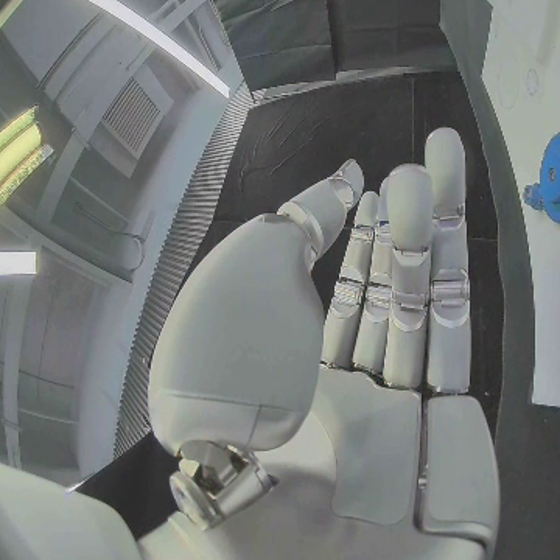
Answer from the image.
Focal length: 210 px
[INFO] the point at (126,190) depth from viewpoint: 1538 mm
[INFO] the point at (282,39) depth from viewpoint: 894 mm
[INFO] the point at (461,86) depth from viewpoint: 571 mm
[INFO] the point at (206,136) depth from viewpoint: 1591 mm
[INFO] the point at (363,16) depth from viewpoint: 637 mm
